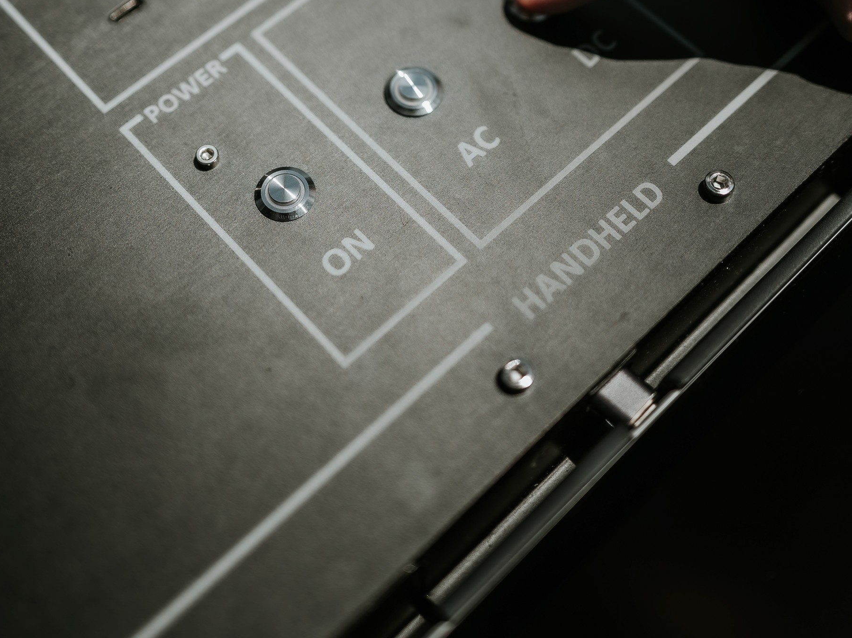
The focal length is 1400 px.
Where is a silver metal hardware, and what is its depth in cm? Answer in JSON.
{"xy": [284, 193], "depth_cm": 31.5}
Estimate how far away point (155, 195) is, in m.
0.318
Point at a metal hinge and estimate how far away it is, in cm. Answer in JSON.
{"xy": [626, 399], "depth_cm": 30.0}
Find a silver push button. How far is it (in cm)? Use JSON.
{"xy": [413, 91], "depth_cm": 32.6}
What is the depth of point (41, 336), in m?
0.304
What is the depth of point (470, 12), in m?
0.340
